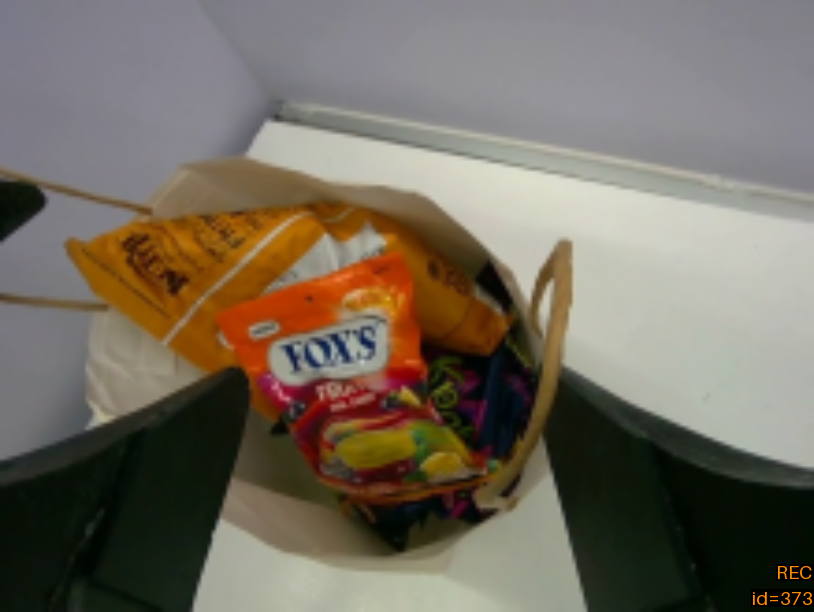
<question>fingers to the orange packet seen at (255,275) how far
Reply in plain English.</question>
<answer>Right now, the orange packet seen at (255,275) is 18.4 cm from the gripper tips.</answer>
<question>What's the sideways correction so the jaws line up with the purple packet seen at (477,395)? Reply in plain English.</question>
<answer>The arm's lateral step to align the jaws with the purple packet seen at (477,395) is 4.9 cm to the right.</answer>
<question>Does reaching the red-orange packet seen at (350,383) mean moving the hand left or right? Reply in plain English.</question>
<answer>Relative to the gripper, the red-orange packet seen at (350,383) is on the left.</answer>
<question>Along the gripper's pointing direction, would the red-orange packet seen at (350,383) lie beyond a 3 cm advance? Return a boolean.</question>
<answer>true</answer>
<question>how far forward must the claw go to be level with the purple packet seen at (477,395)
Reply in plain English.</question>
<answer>Measured along the approach axis, the fingertips are short of the purple packet seen at (477,395) by 8.4 cm.</answer>
